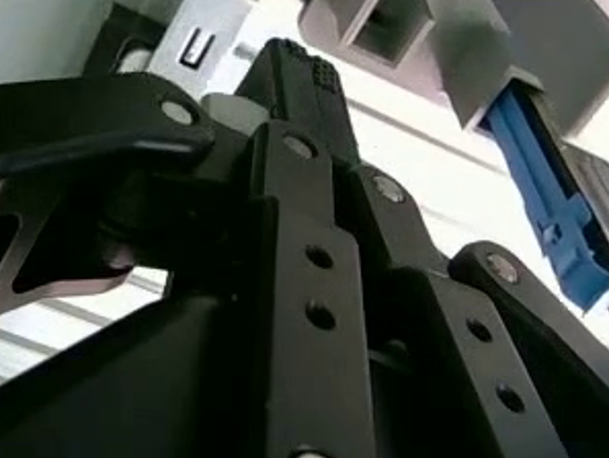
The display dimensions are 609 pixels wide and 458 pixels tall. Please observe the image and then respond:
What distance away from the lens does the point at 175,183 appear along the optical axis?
10.9cm

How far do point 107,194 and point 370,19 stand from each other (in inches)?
10.66

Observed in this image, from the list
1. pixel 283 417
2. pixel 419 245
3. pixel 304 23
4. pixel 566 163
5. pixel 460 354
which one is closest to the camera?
pixel 283 417

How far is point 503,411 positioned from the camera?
8.6 centimetres

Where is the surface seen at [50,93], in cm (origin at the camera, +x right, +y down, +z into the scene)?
(-3.3, -1.8, 10.2)

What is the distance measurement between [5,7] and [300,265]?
149 mm

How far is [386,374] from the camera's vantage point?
3.78 inches

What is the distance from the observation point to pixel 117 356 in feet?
0.259

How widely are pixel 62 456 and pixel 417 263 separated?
0.199ft

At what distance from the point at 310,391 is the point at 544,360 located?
4.8 cm

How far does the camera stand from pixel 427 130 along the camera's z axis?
41.6 centimetres

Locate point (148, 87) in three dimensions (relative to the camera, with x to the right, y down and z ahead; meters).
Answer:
(-0.022, -0.020, 0.115)

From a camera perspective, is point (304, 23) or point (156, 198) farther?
point (304, 23)

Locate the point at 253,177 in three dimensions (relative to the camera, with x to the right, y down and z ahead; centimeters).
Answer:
(-0.7, -0.7, 11.2)

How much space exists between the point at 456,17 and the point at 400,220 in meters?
0.273

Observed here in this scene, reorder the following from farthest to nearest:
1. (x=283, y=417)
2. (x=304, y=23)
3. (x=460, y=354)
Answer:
(x=304, y=23) > (x=460, y=354) > (x=283, y=417)

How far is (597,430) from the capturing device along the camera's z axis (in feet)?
0.346

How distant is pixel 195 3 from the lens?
18.9 cm

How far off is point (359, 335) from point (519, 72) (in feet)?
0.939

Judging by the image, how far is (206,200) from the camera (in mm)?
112

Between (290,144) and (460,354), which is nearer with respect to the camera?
(460,354)

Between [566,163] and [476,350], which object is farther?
[566,163]

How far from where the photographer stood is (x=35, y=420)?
0.224ft
